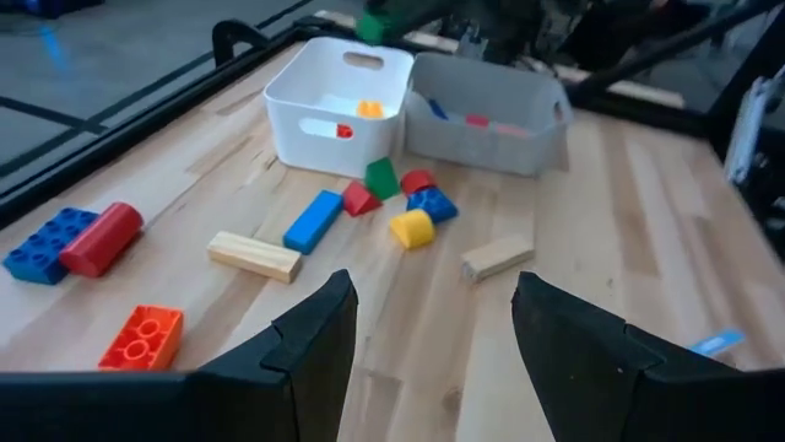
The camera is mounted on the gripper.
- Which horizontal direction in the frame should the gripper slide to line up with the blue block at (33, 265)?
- Left
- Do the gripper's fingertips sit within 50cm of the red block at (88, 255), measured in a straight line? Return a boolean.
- True
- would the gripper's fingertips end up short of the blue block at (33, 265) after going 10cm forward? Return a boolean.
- True
